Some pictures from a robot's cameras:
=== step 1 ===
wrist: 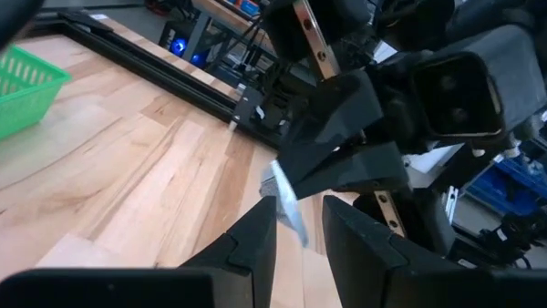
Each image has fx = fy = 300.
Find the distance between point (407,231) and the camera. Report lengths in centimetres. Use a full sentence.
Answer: Looking through the camera, point (407,231) is about 17.9 cm away.
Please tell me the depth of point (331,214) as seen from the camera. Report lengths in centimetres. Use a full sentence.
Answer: From where the picture was taken, point (331,214) is about 9.3 cm away.
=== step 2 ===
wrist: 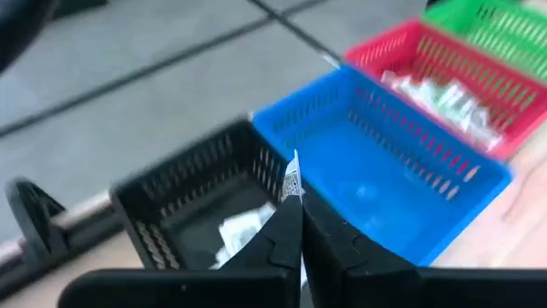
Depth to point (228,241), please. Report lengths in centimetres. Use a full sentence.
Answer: The distance from the camera to point (228,241) comes out to 22.0 cm.
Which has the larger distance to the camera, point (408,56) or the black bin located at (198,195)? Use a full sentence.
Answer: Between point (408,56) and the black bin located at (198,195), the object deeper in the scene is point (408,56).
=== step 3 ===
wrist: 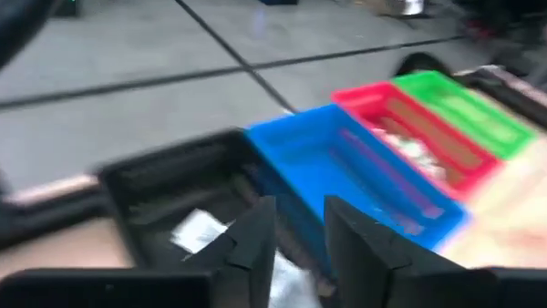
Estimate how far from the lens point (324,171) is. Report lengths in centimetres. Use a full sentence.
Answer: The depth at point (324,171) is 29.7 cm.
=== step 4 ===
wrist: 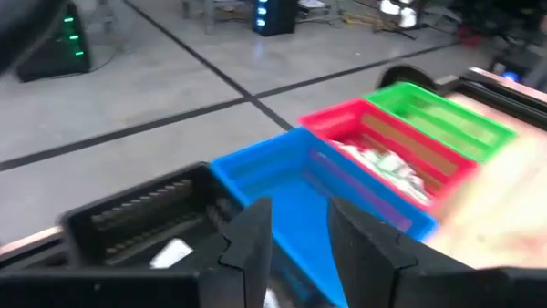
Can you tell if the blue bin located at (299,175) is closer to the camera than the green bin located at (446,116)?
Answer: yes
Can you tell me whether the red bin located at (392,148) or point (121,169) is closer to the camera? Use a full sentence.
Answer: Depth-wise, of the red bin located at (392,148) and point (121,169), the nearer is the red bin located at (392,148).
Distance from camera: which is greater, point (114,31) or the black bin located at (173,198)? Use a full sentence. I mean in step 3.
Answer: Measured from the camera, the farther of point (114,31) and the black bin located at (173,198) is point (114,31).
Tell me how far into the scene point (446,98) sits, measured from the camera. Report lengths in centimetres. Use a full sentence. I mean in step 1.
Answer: In camera coordinates, point (446,98) has a depth of 14.9 cm.
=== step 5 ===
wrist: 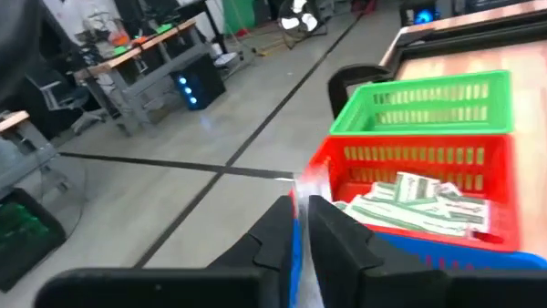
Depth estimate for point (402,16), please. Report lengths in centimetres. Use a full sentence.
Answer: From where the picture was taken, point (402,16) is about 213.5 cm away.
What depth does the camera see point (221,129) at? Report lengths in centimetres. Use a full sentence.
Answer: The camera is separated from point (221,129) by 281.0 cm.
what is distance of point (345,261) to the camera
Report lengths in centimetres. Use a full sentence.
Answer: Measured from the camera, point (345,261) is 6.6 cm away.
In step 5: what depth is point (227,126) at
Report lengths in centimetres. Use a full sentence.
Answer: The depth at point (227,126) is 282.6 cm.
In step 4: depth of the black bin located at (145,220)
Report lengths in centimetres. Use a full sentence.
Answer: The black bin located at (145,220) sits 24.3 cm from the camera.
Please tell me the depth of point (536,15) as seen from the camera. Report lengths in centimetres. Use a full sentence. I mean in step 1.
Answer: The z-distance from the camera to point (536,15) is 16.2 cm.
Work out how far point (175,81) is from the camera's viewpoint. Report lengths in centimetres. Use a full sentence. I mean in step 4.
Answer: Point (175,81) lies at roughly 233.7 cm from the camera.
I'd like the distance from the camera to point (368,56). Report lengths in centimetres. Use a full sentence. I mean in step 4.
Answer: The distance between the lens and point (368,56) is 322.7 cm.
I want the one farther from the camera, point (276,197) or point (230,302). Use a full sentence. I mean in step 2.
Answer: Depth comparison of point (276,197) and point (230,302): the farther is point (276,197).
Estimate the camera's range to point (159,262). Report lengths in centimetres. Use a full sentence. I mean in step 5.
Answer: The z-distance from the camera to point (159,262) is 161.6 cm.
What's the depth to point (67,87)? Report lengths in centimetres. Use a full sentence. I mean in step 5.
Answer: Measured from the camera, point (67,87) is 428.6 cm away.
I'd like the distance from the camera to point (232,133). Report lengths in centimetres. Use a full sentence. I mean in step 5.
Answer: Point (232,133) sits 264.7 cm from the camera.
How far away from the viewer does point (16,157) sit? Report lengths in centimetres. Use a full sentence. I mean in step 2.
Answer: Point (16,157) appears at a camera distance of 139.8 cm.
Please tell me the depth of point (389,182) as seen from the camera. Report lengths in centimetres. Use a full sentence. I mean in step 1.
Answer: The distance from the camera to point (389,182) is 16.8 cm.
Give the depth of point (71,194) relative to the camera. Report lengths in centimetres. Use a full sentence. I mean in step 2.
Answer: Along the camera's viewing axis, point (71,194) is 127.0 cm out.
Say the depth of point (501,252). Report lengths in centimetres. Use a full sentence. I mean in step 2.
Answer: The distance between the lens and point (501,252) is 21.9 cm.
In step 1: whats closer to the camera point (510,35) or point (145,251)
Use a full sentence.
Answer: In the depth comparison of point (510,35) and point (145,251), the closer one is point (510,35).
